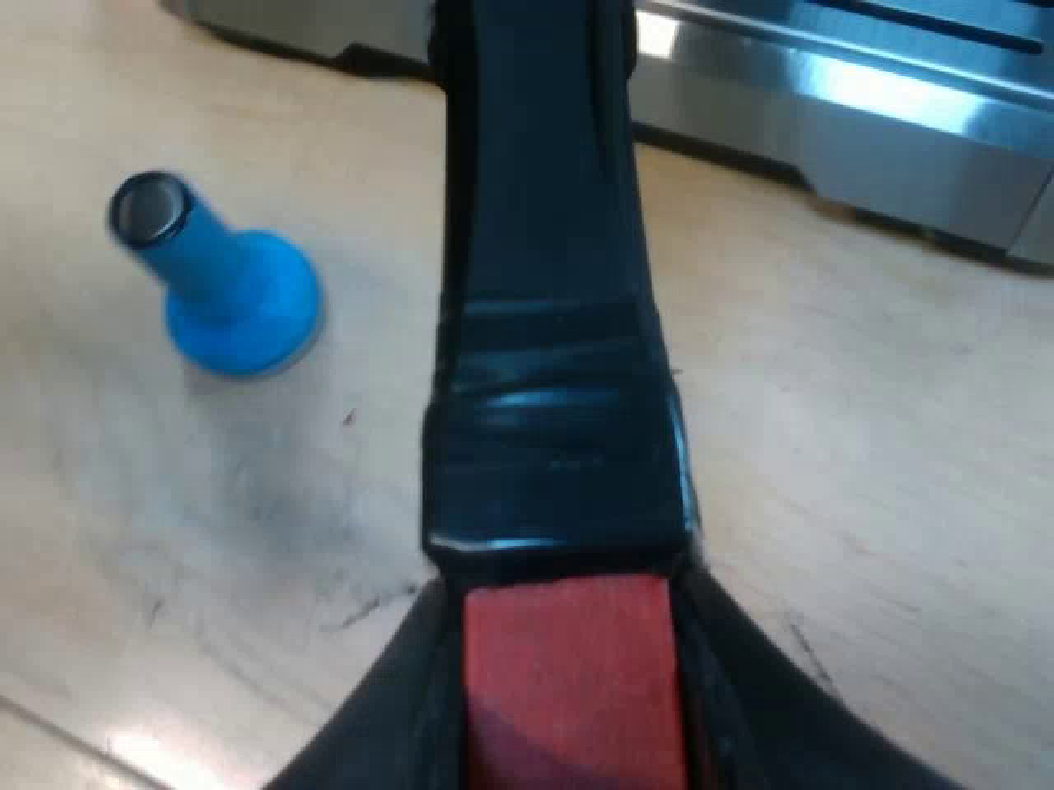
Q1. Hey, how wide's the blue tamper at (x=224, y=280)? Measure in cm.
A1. About 7.0 centimeters, judging by the image.

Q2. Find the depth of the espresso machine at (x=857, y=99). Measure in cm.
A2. Roughly 27.6 centimeters from the viewpoint.

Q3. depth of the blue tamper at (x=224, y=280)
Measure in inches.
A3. It's 11.7 inches away.

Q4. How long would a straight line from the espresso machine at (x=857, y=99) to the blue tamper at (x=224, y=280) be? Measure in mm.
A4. My estimate is 186 millimeters.

